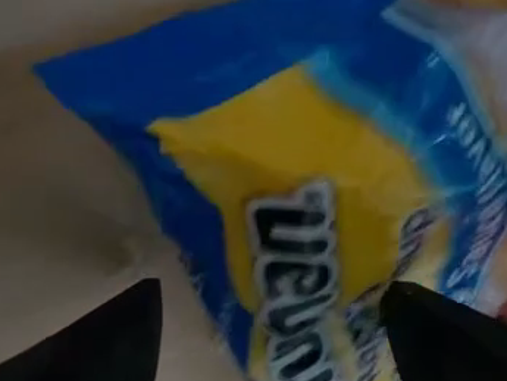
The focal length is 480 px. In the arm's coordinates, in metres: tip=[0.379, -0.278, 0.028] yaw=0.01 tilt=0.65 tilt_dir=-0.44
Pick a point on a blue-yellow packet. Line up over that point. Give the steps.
Blue-yellow packet: at (332, 112)
Spot straight below the gripper: (281, 302)
Offset right in the picture ≈ 0.001 m
Offset up in the picture ≈ 0.048 m
Picture right, in the arm's axes = (cos(yaw), sin(yaw)) = (cos(0.01), sin(0.01)) = (1.000, 0.010)
Picture up, in the arm's axes = (-sin(yaw), cos(yaw)) = (-0.010, 1.000)
Move = offset right × picture right + offset up × picture up = 0.001 × (1.000, 0.010) + 0.048 × (-0.010, 1.000) = (0.001, 0.048) m
New position = tip + move = (0.379, -0.278) + (0.001, 0.048) = (0.380, -0.230) m
Length of the move = √(0.001² + 0.048²) = 0.048 m
Already lined up (within 0.02 m)? 0.048 ≥ 0.02, so no
